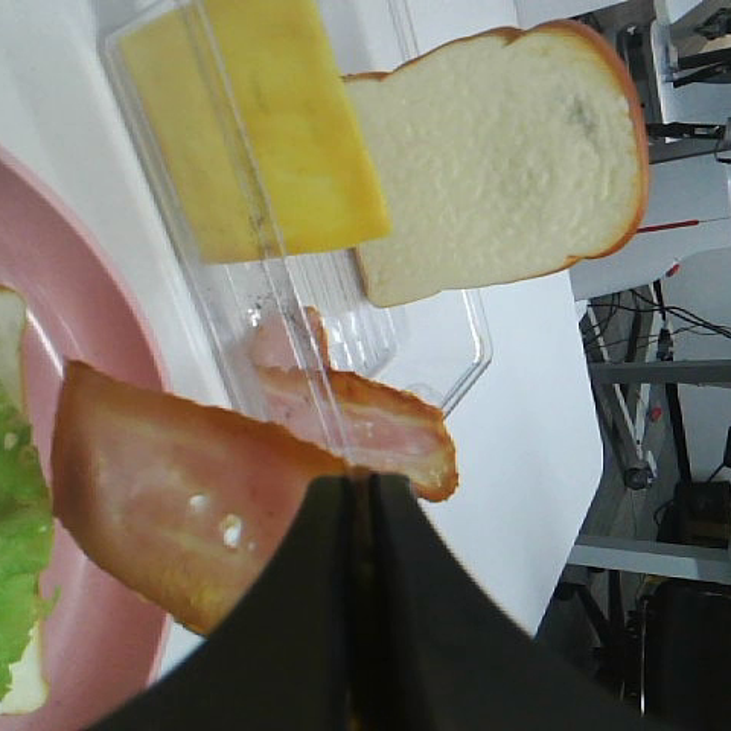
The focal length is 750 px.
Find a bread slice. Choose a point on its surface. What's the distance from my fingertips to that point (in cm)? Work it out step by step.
Where the fingertips would meet: pixel (352, 529), depth ~ 12.1 cm
Bread slice: pixel (506, 140), depth ~ 30.4 cm
Ahead = object depth - fingertip depth = 30.4 - 12.1 = 18.3 cm
Right of the fingertips ~ 6.2 cm
Down from the fingertips ~ -10.9 cm
Total distance = sqrt(ahead**2 + right**2 + down**2) = sqrt(18.3**2 + 6.2**2 + (-10.9)**2) = 22.2 cm
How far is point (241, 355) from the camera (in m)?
0.285
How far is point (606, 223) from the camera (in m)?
0.301
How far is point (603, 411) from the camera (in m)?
3.078
